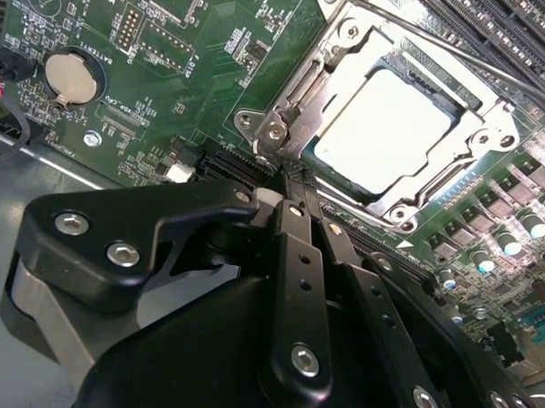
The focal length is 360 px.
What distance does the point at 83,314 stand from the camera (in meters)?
0.066

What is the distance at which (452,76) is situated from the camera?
13.4 cm

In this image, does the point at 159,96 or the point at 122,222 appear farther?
the point at 159,96

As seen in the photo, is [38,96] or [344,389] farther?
[38,96]

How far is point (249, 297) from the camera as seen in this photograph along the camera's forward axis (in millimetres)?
81

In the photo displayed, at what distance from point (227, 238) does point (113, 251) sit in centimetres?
4.2

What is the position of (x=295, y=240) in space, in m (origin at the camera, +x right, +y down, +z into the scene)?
(0.006, 0.010, 0.099)

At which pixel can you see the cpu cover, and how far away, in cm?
[328, 91], 13.4 cm

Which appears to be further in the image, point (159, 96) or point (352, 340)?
point (159, 96)

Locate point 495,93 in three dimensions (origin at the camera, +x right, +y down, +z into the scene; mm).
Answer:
(86, -42, 137)

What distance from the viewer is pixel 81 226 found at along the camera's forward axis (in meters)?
0.071

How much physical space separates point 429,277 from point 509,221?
47 millimetres

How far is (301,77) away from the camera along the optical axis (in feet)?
0.440

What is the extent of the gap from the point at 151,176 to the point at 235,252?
0.259ft

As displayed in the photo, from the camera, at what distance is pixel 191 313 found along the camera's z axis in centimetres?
7.0

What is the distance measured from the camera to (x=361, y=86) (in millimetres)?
132

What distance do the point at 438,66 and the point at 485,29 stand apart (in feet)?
0.060

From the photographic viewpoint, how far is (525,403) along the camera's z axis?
0.267 feet
